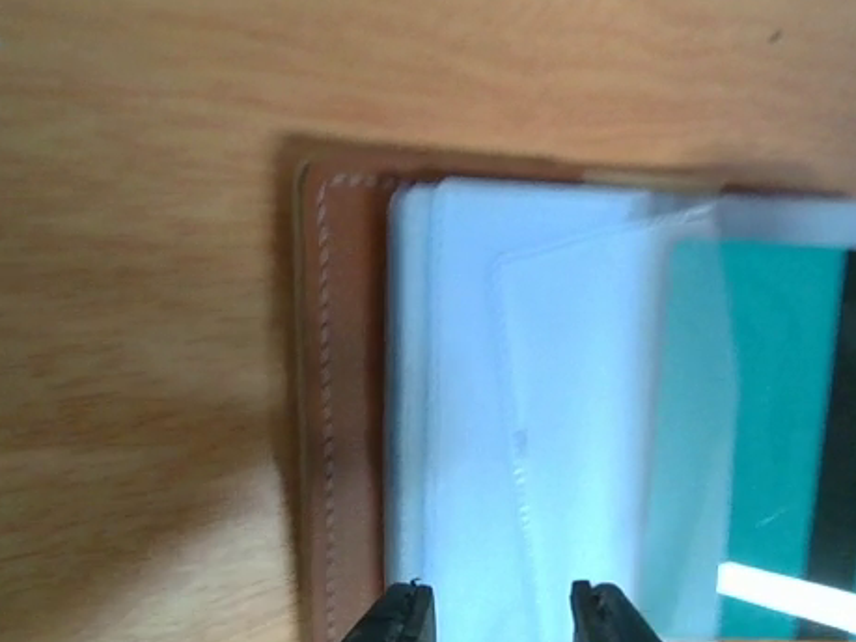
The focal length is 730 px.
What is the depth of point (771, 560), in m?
0.156
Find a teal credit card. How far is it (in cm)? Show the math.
Location: (827, 323)
Endpoints: (764, 638), (803, 248)
Size in pixels = √((803 − 764)² + (638 − 248)²) = 392 px
Actual size ≈ 8.4 cm
Depth = focal length × actual size ÷ size in pixels = 730 × 8.4 ÷ 392 = 15.6 cm
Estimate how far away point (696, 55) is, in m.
0.160
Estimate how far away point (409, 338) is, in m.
0.117
